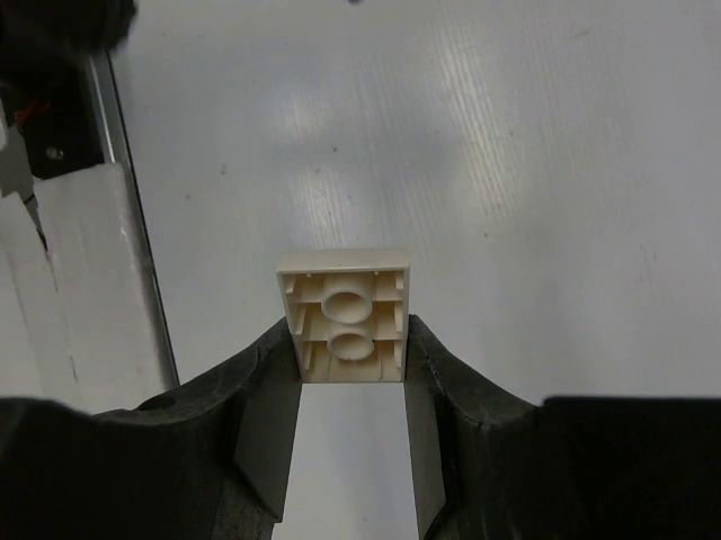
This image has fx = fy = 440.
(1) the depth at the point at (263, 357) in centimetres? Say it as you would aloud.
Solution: ten centimetres
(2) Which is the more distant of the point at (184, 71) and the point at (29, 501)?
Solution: the point at (184, 71)
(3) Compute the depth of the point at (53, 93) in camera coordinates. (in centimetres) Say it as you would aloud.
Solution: thirty-nine centimetres
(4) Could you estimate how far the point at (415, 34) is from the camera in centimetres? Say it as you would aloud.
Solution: thirty-four centimetres
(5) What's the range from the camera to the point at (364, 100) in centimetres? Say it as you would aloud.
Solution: thirty-five centimetres
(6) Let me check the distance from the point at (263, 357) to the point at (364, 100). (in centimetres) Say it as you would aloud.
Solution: twenty-nine centimetres
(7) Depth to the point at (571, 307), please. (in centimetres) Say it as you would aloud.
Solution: thirty-two centimetres
